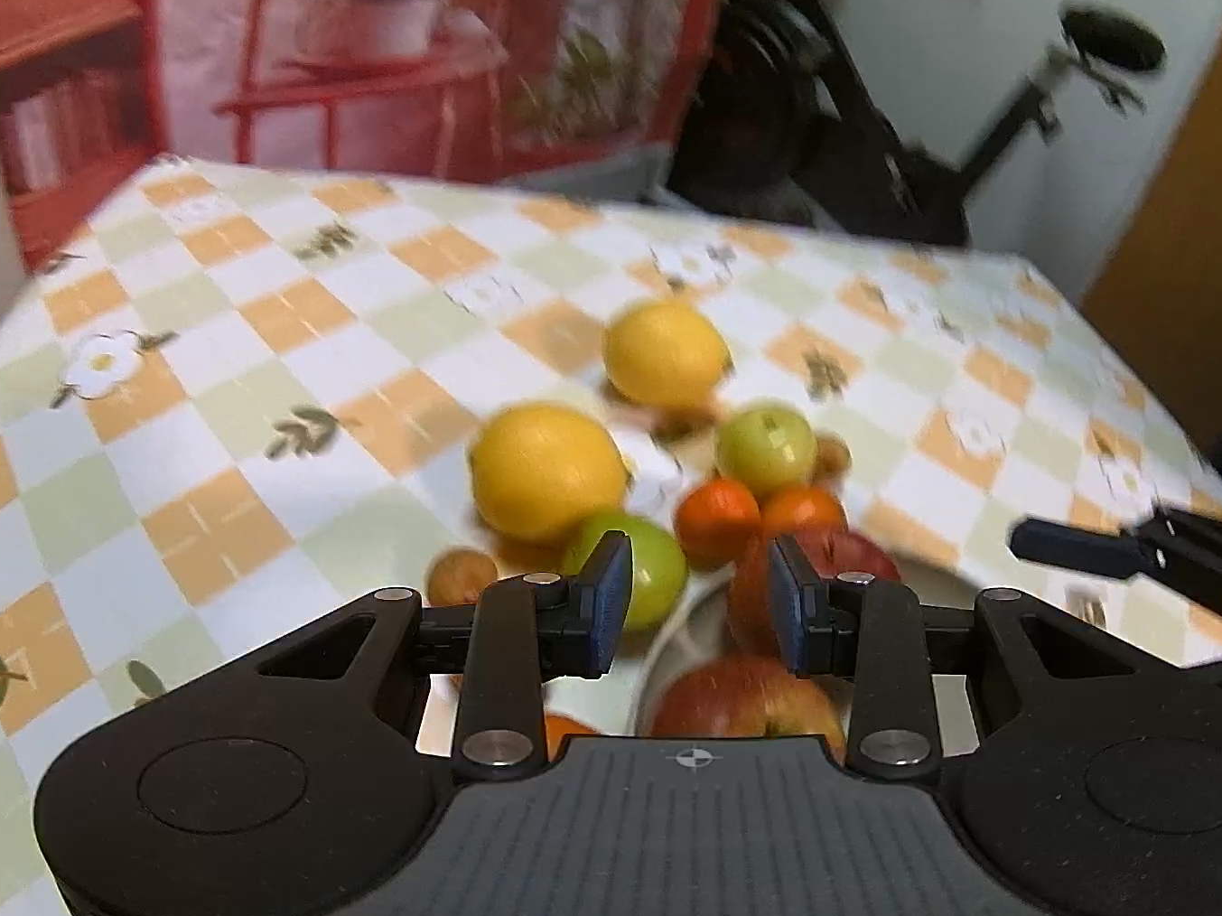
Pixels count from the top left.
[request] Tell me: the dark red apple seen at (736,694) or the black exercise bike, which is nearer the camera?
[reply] dark red apple
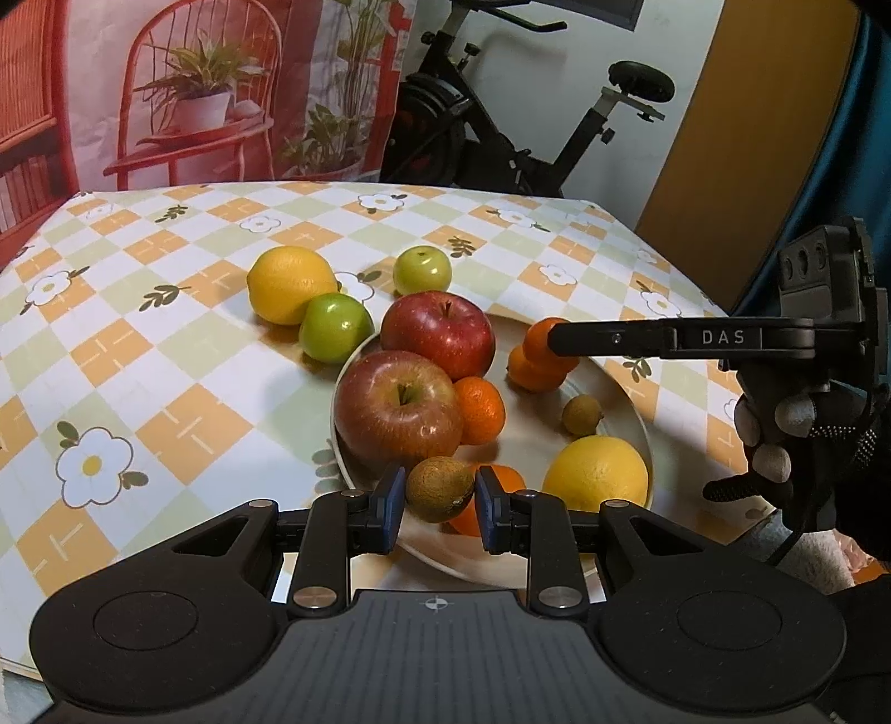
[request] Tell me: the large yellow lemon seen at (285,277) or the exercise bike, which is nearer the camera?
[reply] large yellow lemon
